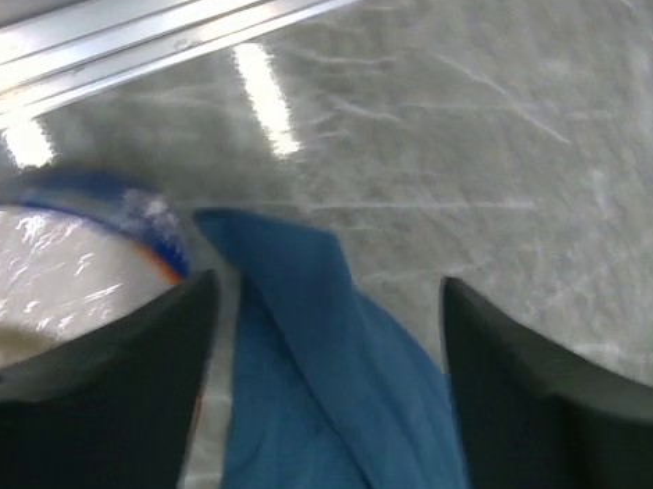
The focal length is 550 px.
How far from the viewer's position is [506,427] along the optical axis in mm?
88

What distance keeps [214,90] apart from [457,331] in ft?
0.552

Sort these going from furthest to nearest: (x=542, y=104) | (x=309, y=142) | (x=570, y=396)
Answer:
(x=542, y=104), (x=309, y=142), (x=570, y=396)

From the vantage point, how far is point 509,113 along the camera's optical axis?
281 millimetres

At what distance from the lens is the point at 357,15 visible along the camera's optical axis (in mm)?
252

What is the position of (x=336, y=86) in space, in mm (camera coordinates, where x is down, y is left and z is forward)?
(-75, -5, 256)

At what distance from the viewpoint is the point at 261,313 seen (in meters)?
0.270

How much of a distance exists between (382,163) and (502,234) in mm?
81

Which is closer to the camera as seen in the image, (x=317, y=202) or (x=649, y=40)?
(x=317, y=202)

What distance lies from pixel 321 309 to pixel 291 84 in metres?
0.109

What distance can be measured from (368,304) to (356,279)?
0.015m

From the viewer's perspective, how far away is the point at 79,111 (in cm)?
23.4

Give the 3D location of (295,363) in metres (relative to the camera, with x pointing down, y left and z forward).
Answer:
(0.060, 0.015, 0.278)

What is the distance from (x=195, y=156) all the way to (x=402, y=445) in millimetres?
189

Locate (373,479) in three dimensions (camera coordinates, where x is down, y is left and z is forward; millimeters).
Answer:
(128, -26, 301)

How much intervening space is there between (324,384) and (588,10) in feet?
0.795

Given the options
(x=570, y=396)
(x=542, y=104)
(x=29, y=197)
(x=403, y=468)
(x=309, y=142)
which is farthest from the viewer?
(x=403, y=468)

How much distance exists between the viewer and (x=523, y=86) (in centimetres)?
28.0

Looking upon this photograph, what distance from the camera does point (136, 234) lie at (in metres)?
0.159

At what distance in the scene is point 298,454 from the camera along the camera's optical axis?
0.288m

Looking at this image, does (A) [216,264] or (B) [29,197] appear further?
(A) [216,264]

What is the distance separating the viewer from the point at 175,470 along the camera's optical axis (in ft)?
0.393

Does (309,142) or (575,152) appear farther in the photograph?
(575,152)
